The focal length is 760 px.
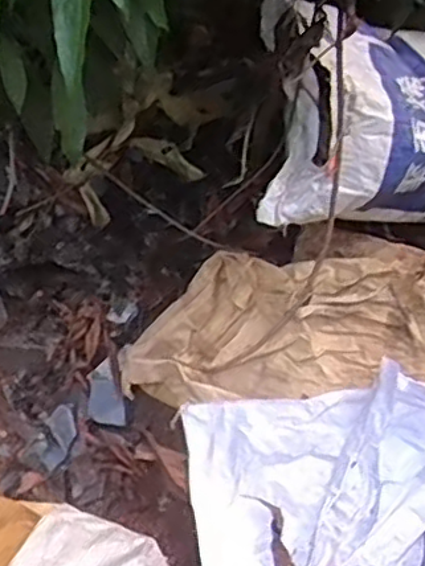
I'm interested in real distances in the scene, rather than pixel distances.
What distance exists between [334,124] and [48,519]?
92.4cm

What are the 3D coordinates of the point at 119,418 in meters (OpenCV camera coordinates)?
(-0.179, 0.261, 1.487)

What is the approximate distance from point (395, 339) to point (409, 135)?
0.38 meters

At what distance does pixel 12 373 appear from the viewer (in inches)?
60.91

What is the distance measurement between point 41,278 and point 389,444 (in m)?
0.75

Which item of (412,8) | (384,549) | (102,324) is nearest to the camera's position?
(384,549)

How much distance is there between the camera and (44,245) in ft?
4.76

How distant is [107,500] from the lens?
4.682 ft

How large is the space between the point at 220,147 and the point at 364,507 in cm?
72.0

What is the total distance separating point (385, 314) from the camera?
1.42 meters

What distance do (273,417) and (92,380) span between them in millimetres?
370

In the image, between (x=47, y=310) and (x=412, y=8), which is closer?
(x=47, y=310)

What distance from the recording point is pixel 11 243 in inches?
56.49

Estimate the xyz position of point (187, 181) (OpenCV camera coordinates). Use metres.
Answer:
(-0.048, -0.194, 1.444)

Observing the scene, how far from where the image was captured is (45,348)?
155.9 centimetres

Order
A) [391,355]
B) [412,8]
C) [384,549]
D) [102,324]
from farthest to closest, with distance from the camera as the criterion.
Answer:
[412,8], [102,324], [391,355], [384,549]

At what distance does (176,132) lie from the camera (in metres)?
1.47

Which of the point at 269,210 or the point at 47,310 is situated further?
the point at 47,310

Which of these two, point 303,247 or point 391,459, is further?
point 303,247

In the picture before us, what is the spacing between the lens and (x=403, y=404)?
1.32m

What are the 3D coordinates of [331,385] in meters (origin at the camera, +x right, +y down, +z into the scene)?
(0.219, 0.188, 1.409)

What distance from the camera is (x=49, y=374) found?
1539 millimetres

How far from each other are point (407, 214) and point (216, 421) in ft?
1.89
